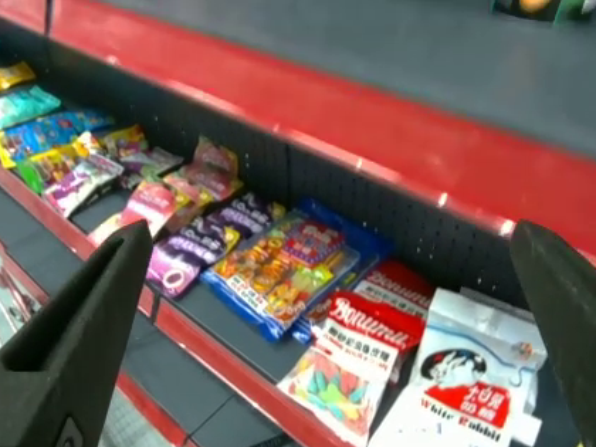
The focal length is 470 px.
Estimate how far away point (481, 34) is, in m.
0.293
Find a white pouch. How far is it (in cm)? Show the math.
Location: (464, 381)
Opposite edges: (413, 366), (541, 423)
Apparent size = √((541 - 413)² + (423 - 366)²) = 140 px
Actual size ≈ 14.7 cm
Depth = focal length × actual size / apparent size = 470 × 14.7 / 140 = 49.4 cm
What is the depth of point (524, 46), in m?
0.277
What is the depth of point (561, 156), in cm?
18.6
